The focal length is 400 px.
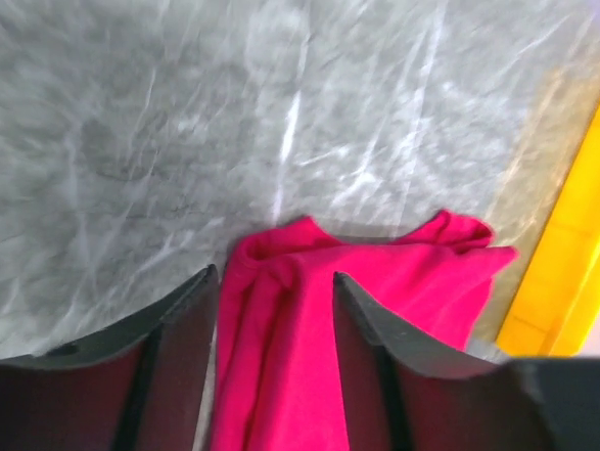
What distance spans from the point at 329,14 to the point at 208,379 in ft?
0.60

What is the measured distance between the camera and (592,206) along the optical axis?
18.05 inches

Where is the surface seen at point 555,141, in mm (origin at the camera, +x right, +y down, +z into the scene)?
(268, -88, 423)

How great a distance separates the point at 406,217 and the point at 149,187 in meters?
0.18

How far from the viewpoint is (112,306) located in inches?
6.17

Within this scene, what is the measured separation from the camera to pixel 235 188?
0.18 m

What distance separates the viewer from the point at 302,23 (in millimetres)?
171

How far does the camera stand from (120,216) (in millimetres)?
147

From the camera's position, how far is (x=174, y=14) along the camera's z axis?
13.6 centimetres

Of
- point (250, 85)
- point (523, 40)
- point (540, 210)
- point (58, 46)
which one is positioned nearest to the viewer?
point (58, 46)

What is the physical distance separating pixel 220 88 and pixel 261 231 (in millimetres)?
70

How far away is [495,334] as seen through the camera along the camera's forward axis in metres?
0.52

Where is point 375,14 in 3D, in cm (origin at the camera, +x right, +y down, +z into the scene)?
(3.7, -10.3, 19.7)

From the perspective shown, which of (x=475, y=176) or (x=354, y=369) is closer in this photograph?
(x=354, y=369)

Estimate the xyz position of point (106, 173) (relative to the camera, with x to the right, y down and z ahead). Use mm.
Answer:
(-68, -18, 139)

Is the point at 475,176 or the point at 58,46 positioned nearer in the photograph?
the point at 58,46

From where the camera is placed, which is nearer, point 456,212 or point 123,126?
point 123,126

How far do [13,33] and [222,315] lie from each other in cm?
13.4

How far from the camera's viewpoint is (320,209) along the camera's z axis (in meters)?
0.22

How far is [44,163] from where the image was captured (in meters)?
0.12

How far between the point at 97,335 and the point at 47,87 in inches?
3.20

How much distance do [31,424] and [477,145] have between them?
32.6 centimetres

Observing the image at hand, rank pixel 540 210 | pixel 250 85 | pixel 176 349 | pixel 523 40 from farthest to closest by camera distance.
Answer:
pixel 540 210, pixel 523 40, pixel 250 85, pixel 176 349
